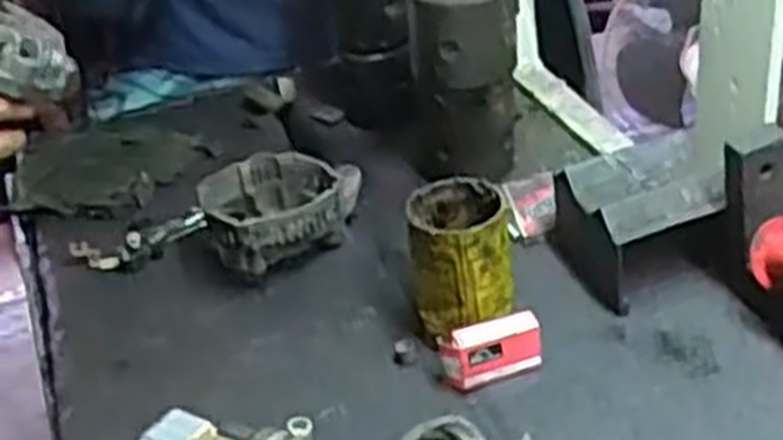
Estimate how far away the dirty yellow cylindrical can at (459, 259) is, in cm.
86.7
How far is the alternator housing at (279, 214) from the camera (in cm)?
100.3
